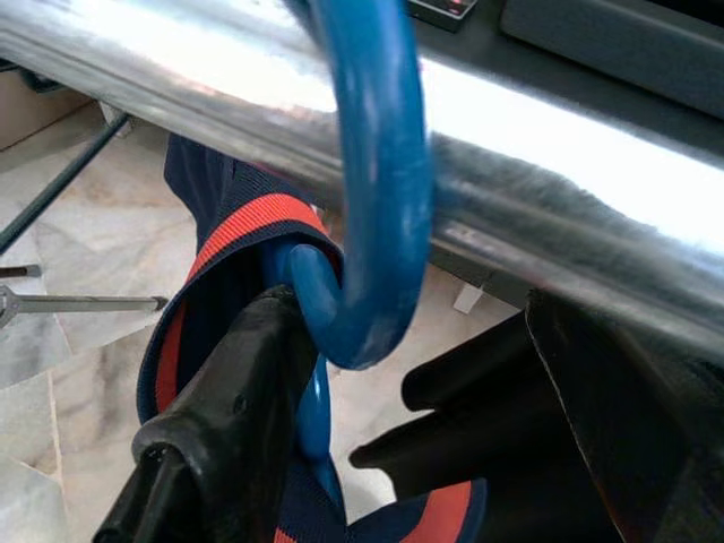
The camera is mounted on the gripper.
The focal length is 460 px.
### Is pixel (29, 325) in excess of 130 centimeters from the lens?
no

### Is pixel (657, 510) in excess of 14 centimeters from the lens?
no

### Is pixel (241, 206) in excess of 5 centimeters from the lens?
yes

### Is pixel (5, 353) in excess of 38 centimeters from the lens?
yes

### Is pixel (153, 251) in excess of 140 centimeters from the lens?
no

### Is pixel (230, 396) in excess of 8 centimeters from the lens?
no

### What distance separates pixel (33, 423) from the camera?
80.8 centimeters

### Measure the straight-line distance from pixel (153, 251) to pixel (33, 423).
40.9 centimeters

